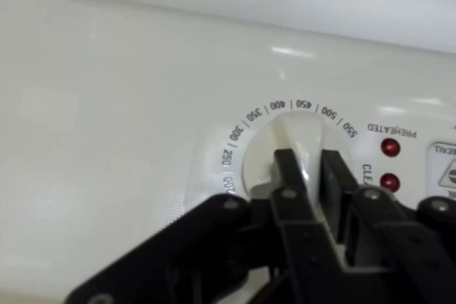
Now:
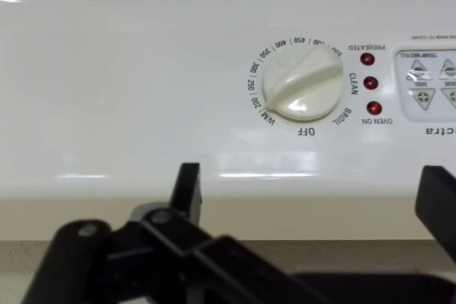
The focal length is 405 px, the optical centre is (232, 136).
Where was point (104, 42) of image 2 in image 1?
[41, 60]
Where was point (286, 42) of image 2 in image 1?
[285, 104]
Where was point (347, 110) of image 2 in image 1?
hidden
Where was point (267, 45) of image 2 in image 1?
[259, 104]
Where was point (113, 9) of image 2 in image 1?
[63, 17]
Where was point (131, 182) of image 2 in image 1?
[32, 273]
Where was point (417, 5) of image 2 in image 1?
out of view
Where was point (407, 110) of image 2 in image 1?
hidden
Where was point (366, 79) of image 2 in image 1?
[384, 177]
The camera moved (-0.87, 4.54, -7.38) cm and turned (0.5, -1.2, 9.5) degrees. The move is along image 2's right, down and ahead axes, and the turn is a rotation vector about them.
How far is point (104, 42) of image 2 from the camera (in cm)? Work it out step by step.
Match in image 1: (41, 60)
Lens distortion: small
Without the rotation = (41, 60) rotated by (-0.5, 1.2, -9.5) degrees = (42, 96)
Shift in x = 42 - 104 = -62 px
Pixels from centre = 42 - 232 = -190 px
Depth = (focal length × move right - pixels from centre × move ahead) / shift = (405 × (-0.87) - (-190) × (-7.38)) / (-62) = (-352.35 - 1402.2) / (-62) = -1754.55 / (-62) = 28.3 cm
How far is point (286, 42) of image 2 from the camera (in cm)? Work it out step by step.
Match in image 1: (285, 104)
Lens distortion: small
Without the rotation = (285, 104) rotated by (-0.5, 1.2, -9.5) degrees = (288, 98)
Shift in y = 98 - 42 = 56 px
Pixels from centre = 98 - 136 = -38 px
Depth = (focal length × move down - pixels from centre × move ahead) / shift = (405 × 4.54 - (-38) × (-7.38)) / 56 = (1838.7 - 280.44) / 56 = 1558.26 / 56 = 27.8 cm
